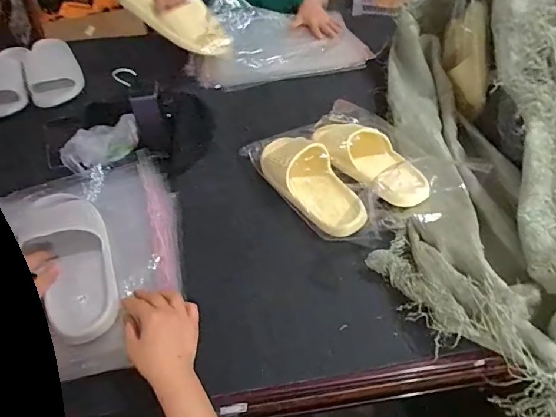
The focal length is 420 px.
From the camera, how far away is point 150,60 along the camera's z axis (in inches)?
40.01

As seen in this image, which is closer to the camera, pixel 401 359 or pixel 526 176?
pixel 401 359

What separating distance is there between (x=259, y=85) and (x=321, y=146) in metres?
0.347

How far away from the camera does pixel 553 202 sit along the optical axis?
22.83 inches

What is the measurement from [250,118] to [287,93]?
0.344 feet

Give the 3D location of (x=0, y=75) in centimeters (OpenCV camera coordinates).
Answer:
(-61.9, -29.7, 93.7)

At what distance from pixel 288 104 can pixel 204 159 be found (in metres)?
0.296

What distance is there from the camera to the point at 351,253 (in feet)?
2.066

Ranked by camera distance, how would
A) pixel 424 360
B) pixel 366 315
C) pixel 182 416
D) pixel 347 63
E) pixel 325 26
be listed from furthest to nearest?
pixel 325 26 > pixel 347 63 > pixel 366 315 > pixel 424 360 > pixel 182 416

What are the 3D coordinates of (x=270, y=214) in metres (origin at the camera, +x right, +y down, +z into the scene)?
(-0.013, 0.009, 0.711)

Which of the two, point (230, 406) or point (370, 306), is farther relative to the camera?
point (370, 306)

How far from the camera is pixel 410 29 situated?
0.904 metres

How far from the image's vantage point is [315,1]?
46.73 inches

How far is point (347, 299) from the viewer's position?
1.973 feet

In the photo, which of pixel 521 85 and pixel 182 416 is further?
pixel 521 85

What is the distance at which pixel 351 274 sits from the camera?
2.021 ft

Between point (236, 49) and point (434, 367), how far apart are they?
775 millimetres

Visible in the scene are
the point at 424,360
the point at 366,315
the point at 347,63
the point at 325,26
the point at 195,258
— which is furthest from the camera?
the point at 325,26

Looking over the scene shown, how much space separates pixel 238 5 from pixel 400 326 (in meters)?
0.845

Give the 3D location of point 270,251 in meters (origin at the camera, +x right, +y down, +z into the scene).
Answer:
(-0.012, 0.068, 0.673)

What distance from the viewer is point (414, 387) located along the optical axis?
58.5 centimetres

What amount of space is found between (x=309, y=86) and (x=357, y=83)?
0.110 m

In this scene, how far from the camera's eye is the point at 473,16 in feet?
2.784
